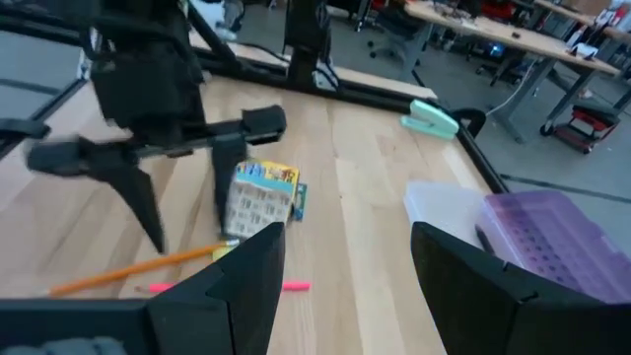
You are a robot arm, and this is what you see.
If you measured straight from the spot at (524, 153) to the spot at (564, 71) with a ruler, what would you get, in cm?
116.3cm.
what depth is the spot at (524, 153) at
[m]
2.596m.
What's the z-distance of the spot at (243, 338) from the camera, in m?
0.065m.
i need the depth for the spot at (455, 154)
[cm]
64.6cm.
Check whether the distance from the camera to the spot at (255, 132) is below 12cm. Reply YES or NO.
NO.
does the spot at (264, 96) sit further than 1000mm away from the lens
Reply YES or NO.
NO.
